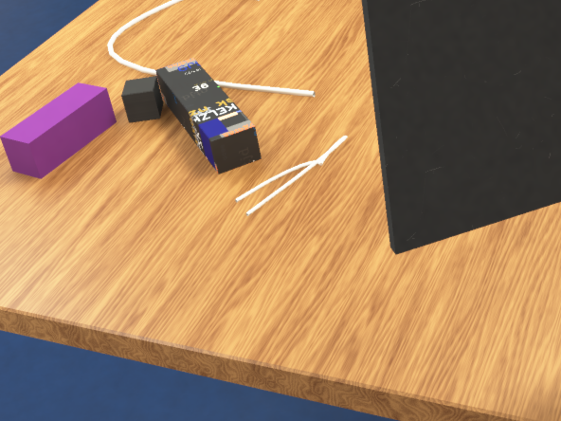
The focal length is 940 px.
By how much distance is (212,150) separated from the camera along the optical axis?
0.898m

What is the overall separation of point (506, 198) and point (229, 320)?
10.44 inches

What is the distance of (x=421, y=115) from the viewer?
1.672 feet

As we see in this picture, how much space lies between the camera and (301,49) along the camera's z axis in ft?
3.648

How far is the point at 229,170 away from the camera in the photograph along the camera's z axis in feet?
3.003

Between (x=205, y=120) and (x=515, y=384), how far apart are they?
1.385ft

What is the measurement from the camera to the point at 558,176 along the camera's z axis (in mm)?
562

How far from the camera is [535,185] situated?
1.837 ft

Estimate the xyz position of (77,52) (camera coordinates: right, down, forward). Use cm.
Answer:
(-26.4, -20.5, 121.1)

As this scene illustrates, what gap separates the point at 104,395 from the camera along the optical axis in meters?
2.023

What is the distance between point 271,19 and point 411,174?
28.02 inches

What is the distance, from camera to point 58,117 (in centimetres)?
97.4

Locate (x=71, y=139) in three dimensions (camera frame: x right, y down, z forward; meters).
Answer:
(-0.220, -0.074, 0.984)

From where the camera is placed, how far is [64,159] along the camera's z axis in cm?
98.2

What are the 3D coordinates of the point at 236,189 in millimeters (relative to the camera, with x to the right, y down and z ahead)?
(-42, -20, 888)

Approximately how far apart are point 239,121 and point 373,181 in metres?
0.148
